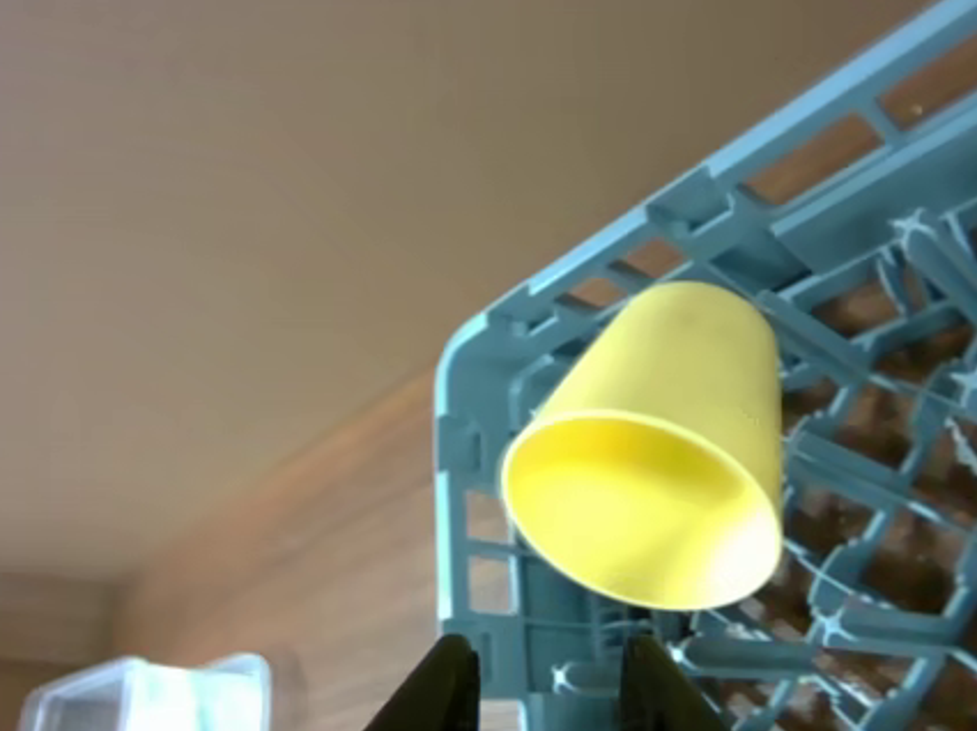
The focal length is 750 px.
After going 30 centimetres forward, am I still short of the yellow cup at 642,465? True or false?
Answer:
false
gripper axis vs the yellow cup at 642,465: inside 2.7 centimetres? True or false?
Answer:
false
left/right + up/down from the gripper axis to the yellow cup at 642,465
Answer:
2.7 centimetres right and 3.6 centimetres down
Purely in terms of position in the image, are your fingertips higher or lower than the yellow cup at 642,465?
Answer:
lower
